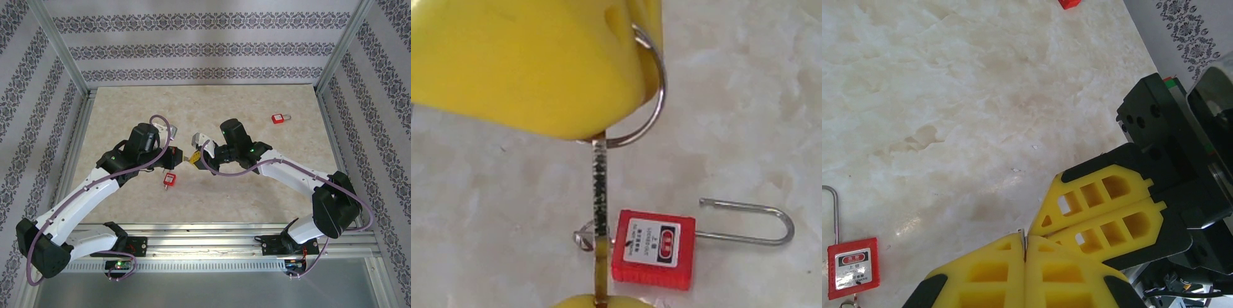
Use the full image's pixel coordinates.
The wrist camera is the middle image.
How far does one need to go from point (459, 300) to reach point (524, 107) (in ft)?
0.854

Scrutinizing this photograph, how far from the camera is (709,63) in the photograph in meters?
0.386

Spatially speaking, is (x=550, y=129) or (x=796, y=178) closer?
(x=550, y=129)

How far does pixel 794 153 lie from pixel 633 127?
0.111m

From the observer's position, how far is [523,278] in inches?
11.78

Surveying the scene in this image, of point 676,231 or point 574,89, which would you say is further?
point 676,231

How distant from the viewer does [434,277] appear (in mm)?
305

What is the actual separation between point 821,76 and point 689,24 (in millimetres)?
115

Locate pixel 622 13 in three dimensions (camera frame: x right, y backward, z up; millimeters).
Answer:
(1, -66, 19)

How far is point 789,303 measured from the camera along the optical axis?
277 mm

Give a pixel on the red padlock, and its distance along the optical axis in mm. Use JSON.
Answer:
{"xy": [653, 246], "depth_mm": 282}

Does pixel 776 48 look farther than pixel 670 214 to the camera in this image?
Yes

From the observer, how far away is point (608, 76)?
0.065 m

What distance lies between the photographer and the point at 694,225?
0.949 feet

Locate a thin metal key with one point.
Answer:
(599, 184)

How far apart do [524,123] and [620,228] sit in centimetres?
22.5

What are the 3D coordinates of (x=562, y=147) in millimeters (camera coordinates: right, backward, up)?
(-39, -353, 5)

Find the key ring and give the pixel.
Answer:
(649, 100)

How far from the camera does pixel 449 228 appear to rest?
0.325m

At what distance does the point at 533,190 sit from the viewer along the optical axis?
335 millimetres
